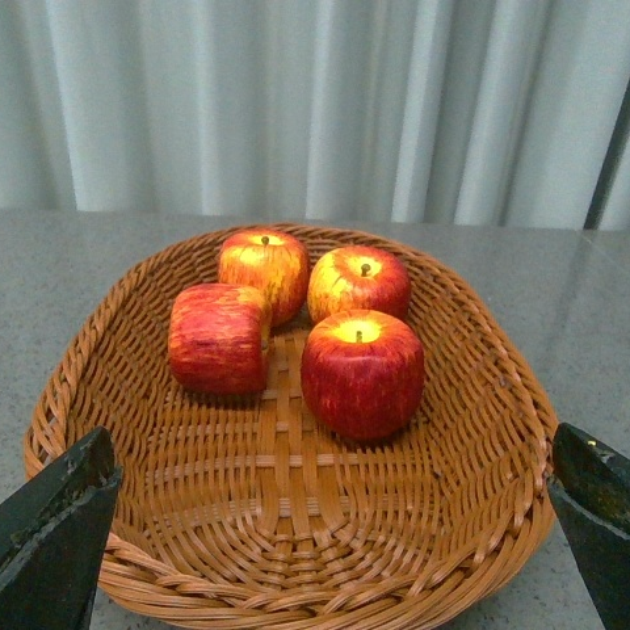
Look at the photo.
How far is the apples from where the fingertips are? Answer: 16.2 cm from the fingertips.
